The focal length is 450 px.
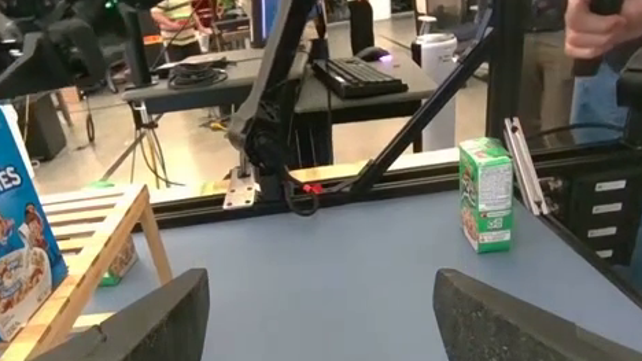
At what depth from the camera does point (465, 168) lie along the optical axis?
0.558 meters

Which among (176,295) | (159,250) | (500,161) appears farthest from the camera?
(500,161)

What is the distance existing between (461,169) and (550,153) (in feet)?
0.922

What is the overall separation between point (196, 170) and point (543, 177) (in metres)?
2.607

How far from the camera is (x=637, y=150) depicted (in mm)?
736

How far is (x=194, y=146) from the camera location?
3556 mm

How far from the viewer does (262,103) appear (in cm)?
65.5

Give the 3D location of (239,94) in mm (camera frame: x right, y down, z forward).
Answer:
(-194, -203, 1049)

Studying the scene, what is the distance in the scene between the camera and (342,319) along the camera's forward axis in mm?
469

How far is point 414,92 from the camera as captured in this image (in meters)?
1.061

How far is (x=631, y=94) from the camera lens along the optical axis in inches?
28.41

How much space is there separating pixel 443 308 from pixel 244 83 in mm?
996

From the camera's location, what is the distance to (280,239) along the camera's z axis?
0.633 m

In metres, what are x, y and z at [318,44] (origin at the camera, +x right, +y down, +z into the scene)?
(-0.011, -0.469, 1.577)

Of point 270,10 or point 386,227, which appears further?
point 270,10

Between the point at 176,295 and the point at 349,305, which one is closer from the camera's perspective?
the point at 176,295

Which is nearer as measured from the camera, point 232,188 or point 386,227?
point 386,227

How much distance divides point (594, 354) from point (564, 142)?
0.832m

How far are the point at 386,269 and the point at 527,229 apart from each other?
0.200 meters

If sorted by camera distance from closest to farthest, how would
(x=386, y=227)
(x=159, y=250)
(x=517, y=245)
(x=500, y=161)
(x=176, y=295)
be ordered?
(x=176, y=295) → (x=159, y=250) → (x=500, y=161) → (x=517, y=245) → (x=386, y=227)

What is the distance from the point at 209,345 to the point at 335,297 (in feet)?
0.492

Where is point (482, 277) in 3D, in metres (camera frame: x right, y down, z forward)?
(0.182, 0.111, 0.514)

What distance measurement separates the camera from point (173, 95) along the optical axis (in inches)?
41.88
